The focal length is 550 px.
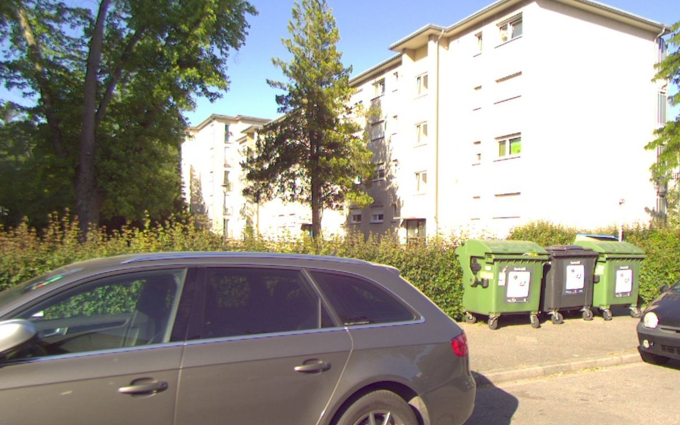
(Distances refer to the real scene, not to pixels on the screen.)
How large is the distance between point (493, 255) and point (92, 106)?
54.8 ft

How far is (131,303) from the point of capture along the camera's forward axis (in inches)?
160

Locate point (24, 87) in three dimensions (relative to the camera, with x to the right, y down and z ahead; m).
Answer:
(-11.23, -4.27, 20.61)

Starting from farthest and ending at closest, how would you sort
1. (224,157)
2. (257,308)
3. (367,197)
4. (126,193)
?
(224,157) > (367,197) > (126,193) > (257,308)

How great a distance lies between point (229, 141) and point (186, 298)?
2513 inches

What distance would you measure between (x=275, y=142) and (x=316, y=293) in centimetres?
2593

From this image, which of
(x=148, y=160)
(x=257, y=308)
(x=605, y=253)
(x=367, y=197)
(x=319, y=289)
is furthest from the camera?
(x=367, y=197)

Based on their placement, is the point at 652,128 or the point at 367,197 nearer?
the point at 652,128

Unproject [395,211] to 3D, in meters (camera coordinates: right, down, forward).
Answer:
(3.46, -0.06, 33.73)

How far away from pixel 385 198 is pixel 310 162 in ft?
25.8

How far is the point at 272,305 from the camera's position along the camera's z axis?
404cm

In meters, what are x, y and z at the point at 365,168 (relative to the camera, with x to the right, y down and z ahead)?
(1.33, -2.19, 28.82)

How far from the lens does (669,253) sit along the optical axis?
12341 mm

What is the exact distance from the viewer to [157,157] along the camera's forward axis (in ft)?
68.9

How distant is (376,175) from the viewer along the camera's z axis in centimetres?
3613

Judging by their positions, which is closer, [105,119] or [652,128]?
[105,119]

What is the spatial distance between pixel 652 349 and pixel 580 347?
0.94 m

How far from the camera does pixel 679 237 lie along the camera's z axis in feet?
41.2

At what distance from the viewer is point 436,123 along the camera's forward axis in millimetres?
29557

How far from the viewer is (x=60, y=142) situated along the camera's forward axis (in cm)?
1972

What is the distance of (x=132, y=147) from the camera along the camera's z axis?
65.1 feet

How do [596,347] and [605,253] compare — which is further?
[605,253]

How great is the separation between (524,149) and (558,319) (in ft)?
53.4
